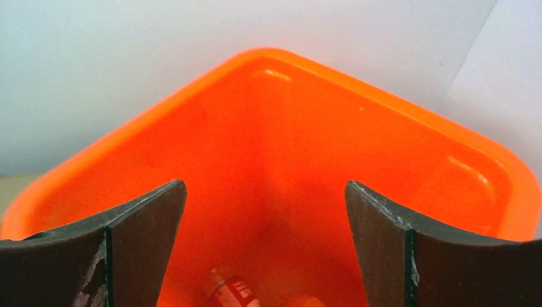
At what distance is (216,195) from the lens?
37.3 centimetres

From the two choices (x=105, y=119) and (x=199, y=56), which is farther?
(x=105, y=119)

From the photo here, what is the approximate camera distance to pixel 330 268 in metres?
0.484

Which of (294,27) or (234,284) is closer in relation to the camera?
(294,27)

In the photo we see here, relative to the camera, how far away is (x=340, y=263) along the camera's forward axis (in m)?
0.488

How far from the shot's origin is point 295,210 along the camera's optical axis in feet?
1.627

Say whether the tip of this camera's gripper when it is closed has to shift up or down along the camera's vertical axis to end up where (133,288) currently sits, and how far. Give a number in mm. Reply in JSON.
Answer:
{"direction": "down", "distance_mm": 29}

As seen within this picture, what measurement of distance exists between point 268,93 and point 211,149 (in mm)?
99

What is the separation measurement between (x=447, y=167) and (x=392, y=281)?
19.6 cm

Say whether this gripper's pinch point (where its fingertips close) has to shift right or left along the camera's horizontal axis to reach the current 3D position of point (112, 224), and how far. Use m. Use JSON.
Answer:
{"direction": "left", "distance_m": 0.046}

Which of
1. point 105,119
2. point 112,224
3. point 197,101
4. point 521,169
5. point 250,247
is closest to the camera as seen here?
point 112,224

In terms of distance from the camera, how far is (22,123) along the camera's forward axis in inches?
17.11

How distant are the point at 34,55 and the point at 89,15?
0.104 m

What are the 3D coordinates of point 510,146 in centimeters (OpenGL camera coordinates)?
(31.7, 0.8, -37.1)

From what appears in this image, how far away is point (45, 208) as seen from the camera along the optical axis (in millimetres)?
211

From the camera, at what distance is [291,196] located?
1.570 ft

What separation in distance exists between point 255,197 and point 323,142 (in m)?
0.167

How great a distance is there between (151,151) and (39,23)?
9.18 inches

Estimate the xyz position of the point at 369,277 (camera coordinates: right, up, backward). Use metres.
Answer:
(0.038, -0.051, -0.112)

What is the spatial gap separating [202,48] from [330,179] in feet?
0.816

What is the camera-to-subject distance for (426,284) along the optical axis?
0.229ft

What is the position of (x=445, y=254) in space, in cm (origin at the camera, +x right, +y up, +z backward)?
(3.8, -2.3, -6.1)

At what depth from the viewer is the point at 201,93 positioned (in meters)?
0.284

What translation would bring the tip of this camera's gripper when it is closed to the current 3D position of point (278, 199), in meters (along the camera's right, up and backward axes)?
(0.011, -0.065, -0.346)

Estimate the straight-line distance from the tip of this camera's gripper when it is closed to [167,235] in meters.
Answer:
0.053

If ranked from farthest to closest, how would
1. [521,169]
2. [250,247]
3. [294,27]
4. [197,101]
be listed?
[250,247]
[294,27]
[197,101]
[521,169]

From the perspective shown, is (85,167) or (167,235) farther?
(85,167)
